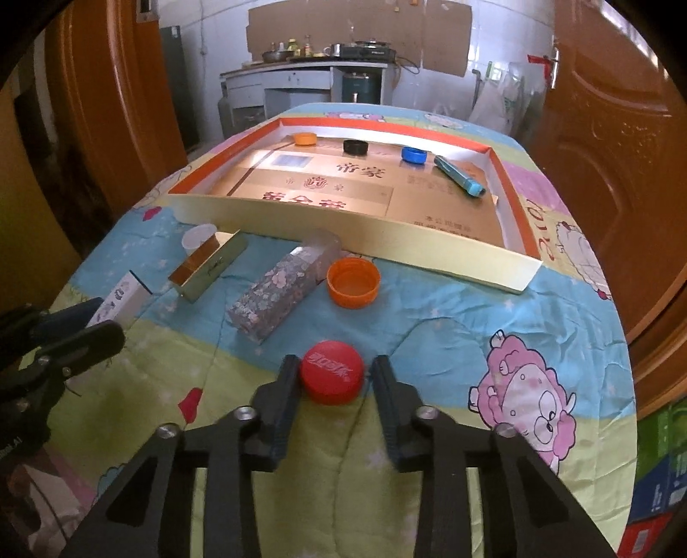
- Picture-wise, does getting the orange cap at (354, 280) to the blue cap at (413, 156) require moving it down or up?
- Up
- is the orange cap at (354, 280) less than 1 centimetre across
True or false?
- False
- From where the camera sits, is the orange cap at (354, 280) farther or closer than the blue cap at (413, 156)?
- Closer
